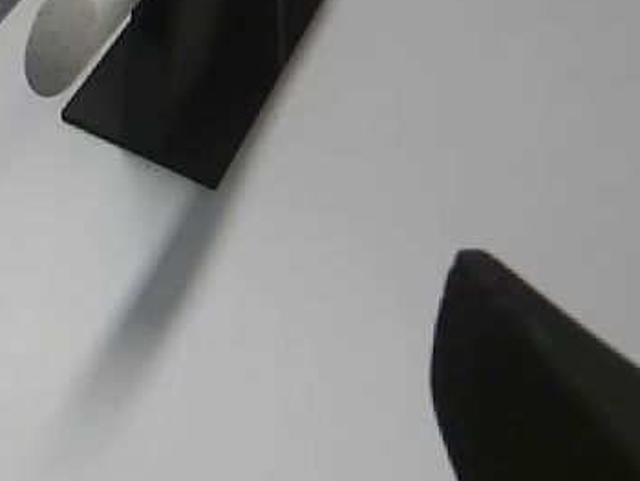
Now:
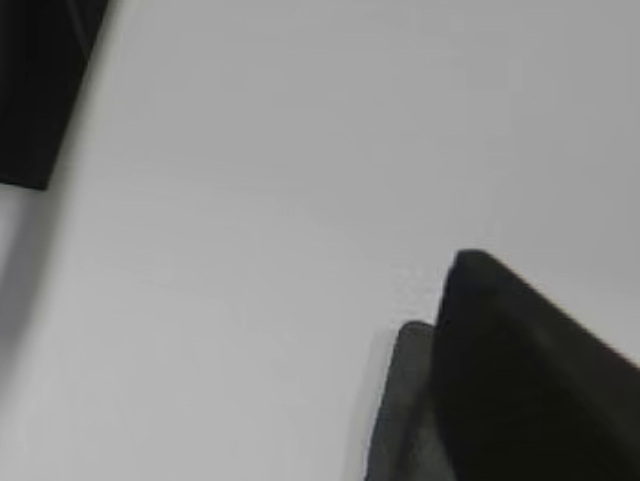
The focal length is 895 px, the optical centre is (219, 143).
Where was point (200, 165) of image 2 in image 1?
[370, 200]
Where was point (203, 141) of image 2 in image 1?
[378, 177]
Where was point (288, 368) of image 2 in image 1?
[419, 429]
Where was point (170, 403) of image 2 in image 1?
[295, 430]
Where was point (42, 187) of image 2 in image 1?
[214, 186]
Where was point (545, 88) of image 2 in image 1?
out of view
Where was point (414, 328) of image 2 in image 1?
hidden
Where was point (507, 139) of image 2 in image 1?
out of view
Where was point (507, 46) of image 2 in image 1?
out of view
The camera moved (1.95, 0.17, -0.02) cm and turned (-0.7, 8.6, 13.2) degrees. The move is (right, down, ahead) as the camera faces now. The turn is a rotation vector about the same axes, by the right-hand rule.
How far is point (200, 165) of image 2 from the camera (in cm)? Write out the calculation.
Match in image 1: (370, 200)
Lens distortion: small
With the camera's turn undone = (370, 200) rotated by (0.7, -8.6, -13.2) degrees = (243, 168)
Disparity in x = 243 − 200 = 43 px
Pixels from centre = 243 − 219 = 24 px
Depth = (focal length × move right − pixels from centre × move ahead) ÷ disparity = (895 × 1.95 − 24 × (-0.02)) ÷ 43 = (1745.25 − (-0.48)) ÷ 43 = 1745.73 ÷ 43 = 40.6 cm
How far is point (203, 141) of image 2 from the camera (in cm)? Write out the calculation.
Match in image 1: (378, 177)
Lens distortion: small
With the camera's turn undone = (378, 177) rotated by (0.7, -8.6, -13.2) degrees = (245, 144)
Disparity in x = 245 − 203 = 42 px
Pixels from centre = 245 − 219 = 26 px
Depth = (focal length × move right − pixels from centre × move ahead) ÷ disparity = (895 × 1.95 − 26 × (-0.02)) ÷ 42 = (1745.25 − (-0.52)) ÷ 42 = 1745.77 ÷ 42 = 41.6 cm
